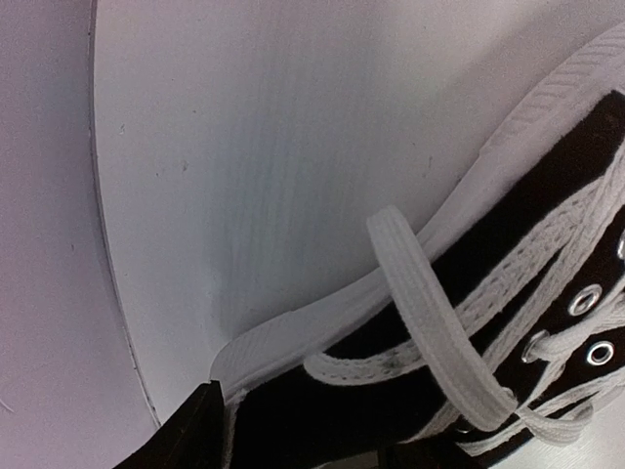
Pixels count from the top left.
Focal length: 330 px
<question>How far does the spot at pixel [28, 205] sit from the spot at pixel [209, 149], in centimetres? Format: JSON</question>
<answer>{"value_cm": 8.1}</answer>
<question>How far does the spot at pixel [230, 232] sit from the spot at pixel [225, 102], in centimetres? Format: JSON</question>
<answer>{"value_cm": 4.9}</answer>
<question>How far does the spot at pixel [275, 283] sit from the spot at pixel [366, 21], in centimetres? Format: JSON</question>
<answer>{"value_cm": 9.9}</answer>
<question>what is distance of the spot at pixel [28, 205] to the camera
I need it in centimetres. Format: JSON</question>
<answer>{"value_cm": 10.3}</answer>
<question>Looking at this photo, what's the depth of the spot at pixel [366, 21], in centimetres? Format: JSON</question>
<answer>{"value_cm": 8.3}</answer>
